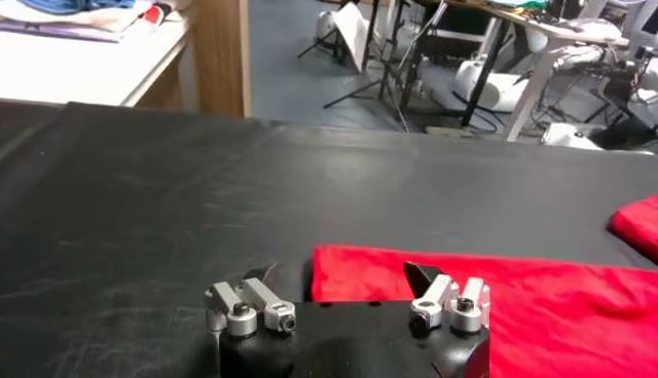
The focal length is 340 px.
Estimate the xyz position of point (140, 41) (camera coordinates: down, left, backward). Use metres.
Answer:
(-0.260, 0.331, -0.586)

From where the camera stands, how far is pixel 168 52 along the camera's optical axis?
635 mm

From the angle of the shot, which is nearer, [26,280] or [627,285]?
[26,280]

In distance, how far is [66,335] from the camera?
0.619 feet

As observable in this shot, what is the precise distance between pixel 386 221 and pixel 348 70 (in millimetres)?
2810

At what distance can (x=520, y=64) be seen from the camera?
2.640 meters

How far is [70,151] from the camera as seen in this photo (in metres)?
0.314

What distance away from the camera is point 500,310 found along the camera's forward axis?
0.801 feet

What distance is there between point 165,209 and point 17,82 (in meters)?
0.324

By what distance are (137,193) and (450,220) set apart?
0.917 ft

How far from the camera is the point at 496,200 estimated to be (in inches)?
13.80

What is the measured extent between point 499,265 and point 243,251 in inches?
8.04

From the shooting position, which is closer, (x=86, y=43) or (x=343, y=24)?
(x=86, y=43)

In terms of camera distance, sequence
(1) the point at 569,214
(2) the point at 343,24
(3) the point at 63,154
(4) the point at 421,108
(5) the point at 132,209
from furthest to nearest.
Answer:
(2) the point at 343,24, (4) the point at 421,108, (1) the point at 569,214, (3) the point at 63,154, (5) the point at 132,209

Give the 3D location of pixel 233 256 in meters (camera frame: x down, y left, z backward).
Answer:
(0.049, 0.070, -0.249)

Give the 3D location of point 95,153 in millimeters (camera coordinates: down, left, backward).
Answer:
(-35, 222, -318)

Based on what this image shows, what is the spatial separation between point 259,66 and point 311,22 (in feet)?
5.494

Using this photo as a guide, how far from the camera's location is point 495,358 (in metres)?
0.213

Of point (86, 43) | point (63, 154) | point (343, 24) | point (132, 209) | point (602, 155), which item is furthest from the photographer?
point (343, 24)

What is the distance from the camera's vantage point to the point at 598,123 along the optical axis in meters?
1.970

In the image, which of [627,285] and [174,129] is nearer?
[627,285]

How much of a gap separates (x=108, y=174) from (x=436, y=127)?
2.185 m

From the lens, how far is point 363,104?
240.9 cm
